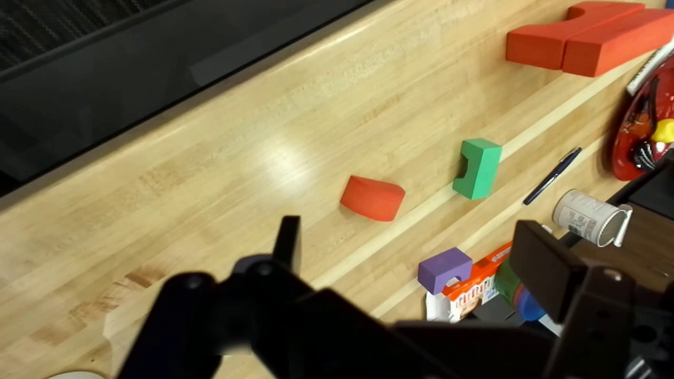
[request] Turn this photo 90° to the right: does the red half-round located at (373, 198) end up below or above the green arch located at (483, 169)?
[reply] above
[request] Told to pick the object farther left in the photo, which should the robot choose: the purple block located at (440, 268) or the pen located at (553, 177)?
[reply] the purple block
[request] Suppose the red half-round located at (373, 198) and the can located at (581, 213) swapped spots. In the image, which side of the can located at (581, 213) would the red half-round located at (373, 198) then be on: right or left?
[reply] right
